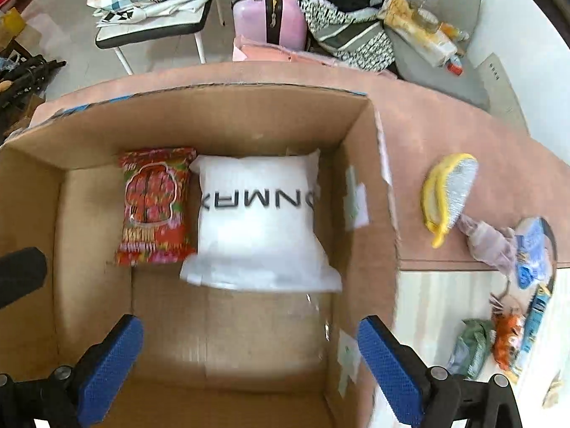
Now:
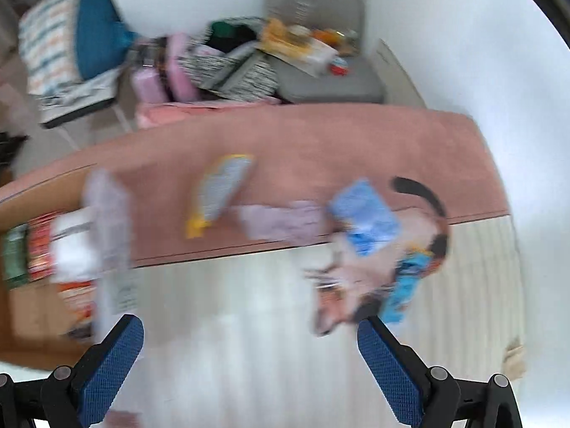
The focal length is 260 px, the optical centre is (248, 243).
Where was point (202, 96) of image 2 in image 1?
[307, 47]
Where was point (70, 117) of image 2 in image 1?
[135, 38]
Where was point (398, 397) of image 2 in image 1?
on the gripper
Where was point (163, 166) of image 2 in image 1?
hidden
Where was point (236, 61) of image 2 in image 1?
[354, 23]
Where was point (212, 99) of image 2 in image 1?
[320, 53]
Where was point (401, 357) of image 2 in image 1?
on the gripper
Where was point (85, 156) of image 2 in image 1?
[231, 72]
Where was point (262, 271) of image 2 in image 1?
[466, 292]
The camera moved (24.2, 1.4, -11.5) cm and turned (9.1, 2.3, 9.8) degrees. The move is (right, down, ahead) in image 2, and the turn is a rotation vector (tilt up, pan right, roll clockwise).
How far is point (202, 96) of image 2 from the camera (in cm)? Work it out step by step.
Match in image 1: (307, 47)
Lens distortion: too large to triangulate
Depth: about 85.0 cm
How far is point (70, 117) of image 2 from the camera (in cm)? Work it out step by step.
Match in image 1: (135, 38)
Lens distortion: too large to triangulate
Depth: about 80.7 cm
